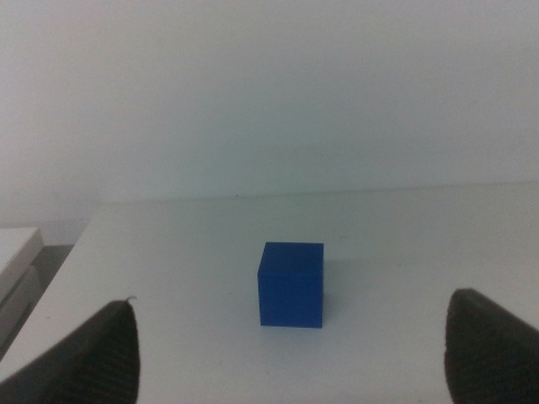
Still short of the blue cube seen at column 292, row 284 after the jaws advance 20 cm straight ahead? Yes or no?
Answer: Yes.
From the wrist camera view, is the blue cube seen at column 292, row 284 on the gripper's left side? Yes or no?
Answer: No.
